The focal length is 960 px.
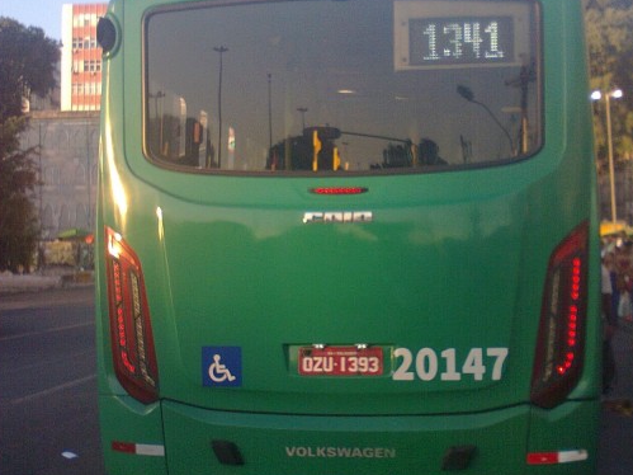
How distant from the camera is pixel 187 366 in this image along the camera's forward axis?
16.1ft

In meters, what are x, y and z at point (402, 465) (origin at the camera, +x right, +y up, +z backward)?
(0.42, -1.11, -4.70)

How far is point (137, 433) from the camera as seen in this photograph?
500 centimetres

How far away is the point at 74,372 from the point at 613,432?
23.4ft

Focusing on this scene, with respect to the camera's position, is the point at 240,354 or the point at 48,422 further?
the point at 48,422

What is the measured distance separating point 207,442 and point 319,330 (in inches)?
31.6

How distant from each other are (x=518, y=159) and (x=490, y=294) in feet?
2.25

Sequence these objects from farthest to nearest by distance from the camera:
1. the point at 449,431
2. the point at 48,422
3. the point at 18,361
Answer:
the point at 18,361 > the point at 48,422 > the point at 449,431

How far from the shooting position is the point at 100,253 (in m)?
5.16

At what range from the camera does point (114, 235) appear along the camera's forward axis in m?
5.08

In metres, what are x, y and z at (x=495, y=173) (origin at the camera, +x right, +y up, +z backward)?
(0.89, 0.32, -4.77)

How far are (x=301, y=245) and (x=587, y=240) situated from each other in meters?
1.44

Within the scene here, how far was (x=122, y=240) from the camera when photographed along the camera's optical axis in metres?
5.04

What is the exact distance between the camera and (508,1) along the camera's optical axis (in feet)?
16.1

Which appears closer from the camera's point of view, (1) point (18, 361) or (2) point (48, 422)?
(2) point (48, 422)

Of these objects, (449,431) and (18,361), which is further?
(18,361)

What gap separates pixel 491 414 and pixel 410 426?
0.41m

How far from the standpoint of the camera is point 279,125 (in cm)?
498

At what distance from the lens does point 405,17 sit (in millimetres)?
4964

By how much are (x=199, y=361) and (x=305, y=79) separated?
1549mm

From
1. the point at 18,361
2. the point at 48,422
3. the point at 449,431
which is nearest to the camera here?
the point at 449,431

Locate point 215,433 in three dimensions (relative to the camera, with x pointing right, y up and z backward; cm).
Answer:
(-51, -98, -484)

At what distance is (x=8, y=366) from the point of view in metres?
13.7
